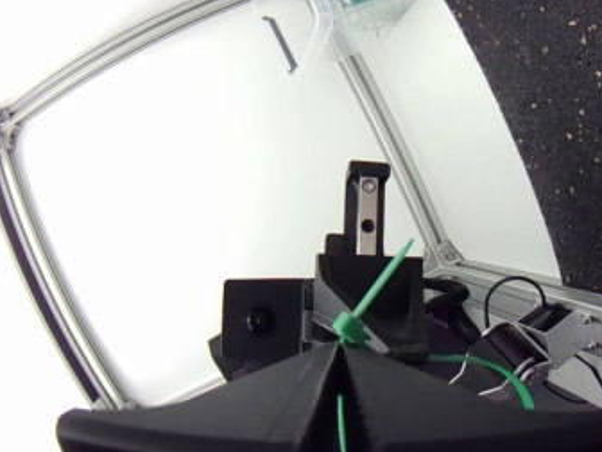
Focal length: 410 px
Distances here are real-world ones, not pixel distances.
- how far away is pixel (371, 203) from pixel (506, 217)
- 43.7 centimeters
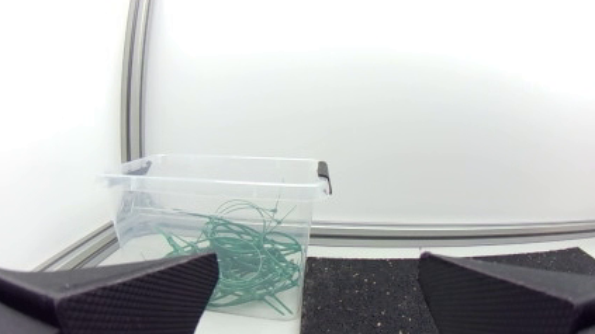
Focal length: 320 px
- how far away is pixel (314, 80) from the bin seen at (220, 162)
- 24.2 centimeters
